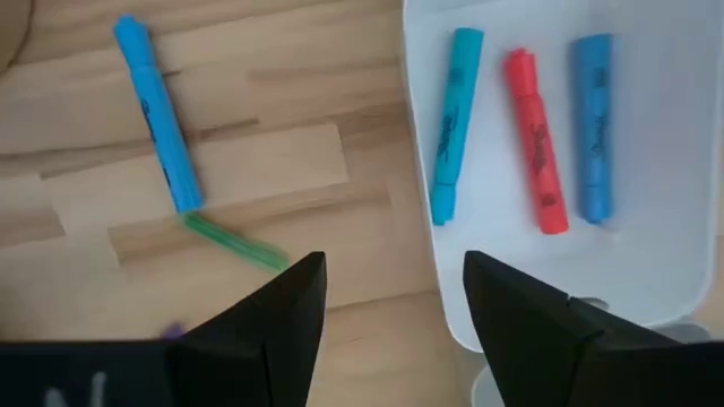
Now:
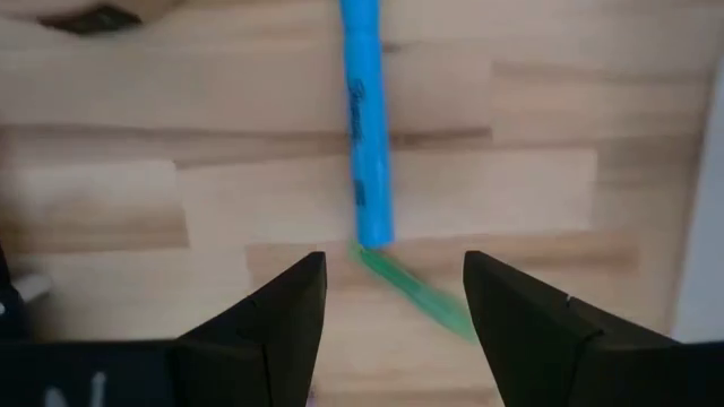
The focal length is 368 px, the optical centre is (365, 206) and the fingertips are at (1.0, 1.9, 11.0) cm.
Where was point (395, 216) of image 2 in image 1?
[202, 190]
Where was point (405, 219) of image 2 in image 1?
[213, 191]
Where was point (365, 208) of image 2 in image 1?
[171, 187]
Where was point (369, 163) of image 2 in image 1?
[166, 155]
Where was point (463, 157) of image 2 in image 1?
[244, 142]
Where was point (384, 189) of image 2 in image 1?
[182, 172]
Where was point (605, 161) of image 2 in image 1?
[344, 129]
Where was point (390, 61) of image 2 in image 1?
[175, 82]
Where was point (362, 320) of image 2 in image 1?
[201, 271]
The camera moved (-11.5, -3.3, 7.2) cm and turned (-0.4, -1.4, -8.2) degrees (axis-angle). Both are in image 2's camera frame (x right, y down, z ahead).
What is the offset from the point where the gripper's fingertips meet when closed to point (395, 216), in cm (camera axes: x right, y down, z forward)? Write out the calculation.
In image 1: (202, 190)
Lens distortion: small
Corrected for the turn = (202, 190) rotated by (0.4, 1.4, 8.2) degrees = (217, 165)
Disparity in x = 217 - 395 = -178 px
Pixels from centre = 217 - 365 = -148 px
Depth = (focal length * move right - pixels from centre * move ahead) / disparity = (368 * (-11.5) - (-148) * 7.2) / (-178) = (-4232 - (-1065.6)) / (-178) = -3166.4 / (-178) = 17.8 cm
Right of the camera = (x - centre x) * depth / focal length = (395 - 365) * 17.8 / 368 = 1.5 cm
Down from the camera = (y - centre y) * depth / focal length = (216 - 206) * 17.8 / 368 = 0.5 cm
From the fingertips = (right, down, depth) - fingertips = (1.5, 0.5, 17.8) - (1.0, 1.9, 11.0) = (0.5, -1.4, 6.8) cm
Between the fingers? no
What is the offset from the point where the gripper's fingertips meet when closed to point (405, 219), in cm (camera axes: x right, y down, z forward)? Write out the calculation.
In image 1: (213, 191)
Lens distortion: small
Corrected for the turn = (213, 191) rotated by (0.4, 1.4, 8.2) degrees = (227, 168)
Disparity in x = 227 - 405 = -178 px
Pixels from centre = 227 - 365 = -138 px
Depth = (focal length * move right - pixels from centre * move ahead) / disparity = (368 * (-11.5) - (-138) * 7.2) / (-178) = (-4232 - (-993.6)) / (-178) = -3238.4 / (-178) = 18.2 cm
Right of the camera = (x - centre x) * depth / focal length = (405 - 365) * 18.2 / 368 = 2.0 cm
Down from the camera = (y - centre y) * depth / focal length = (219 - 206) * 18.2 / 368 = 0.6 cm
From the fingertips = (right, down, depth) - fingertips = (2.0, 0.6, 18.2) - (1.0, 1.9, 11.0) = (1.0, -1.3, 7.2) cm
Between the fingers? no
